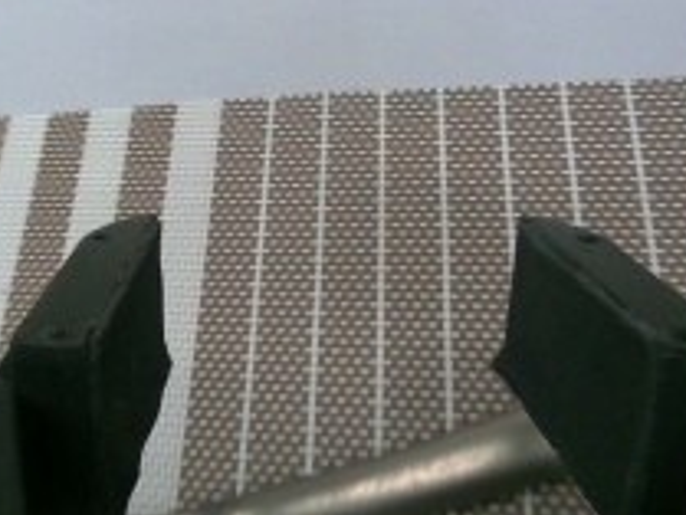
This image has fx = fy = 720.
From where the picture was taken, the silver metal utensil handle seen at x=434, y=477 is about 129mm away.
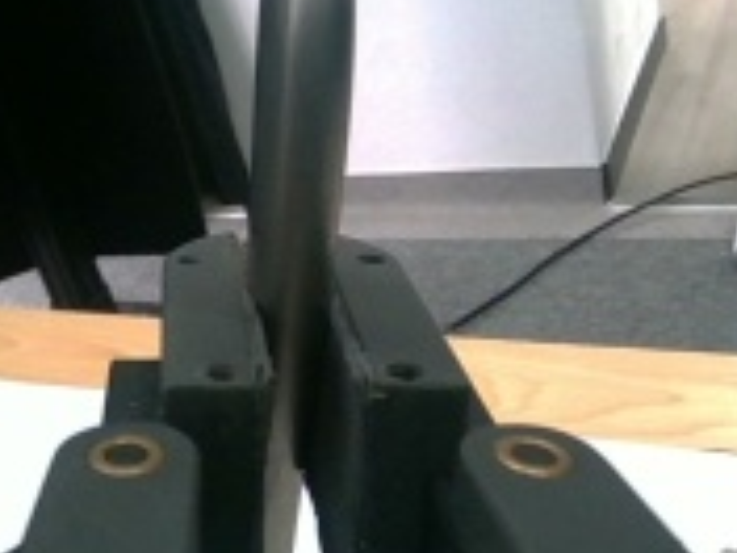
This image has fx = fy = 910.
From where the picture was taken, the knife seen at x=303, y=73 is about 82mm away.
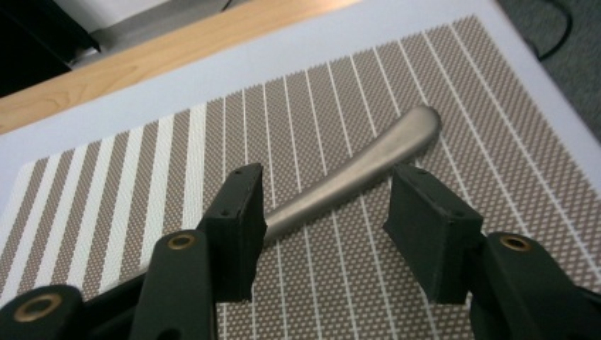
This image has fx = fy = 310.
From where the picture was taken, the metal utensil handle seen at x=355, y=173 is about 131mm away.
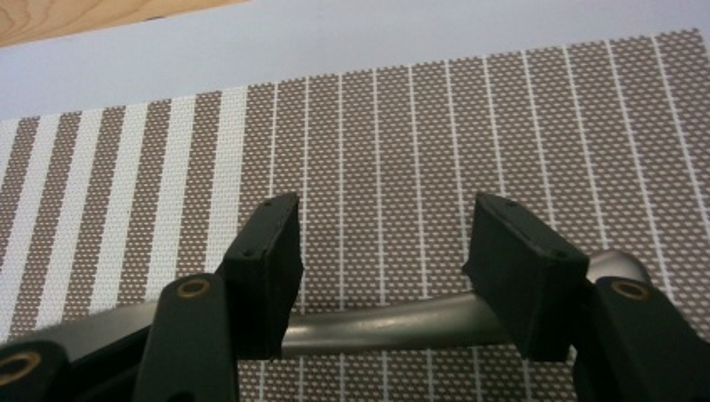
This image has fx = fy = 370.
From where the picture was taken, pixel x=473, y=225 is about 90mm away.
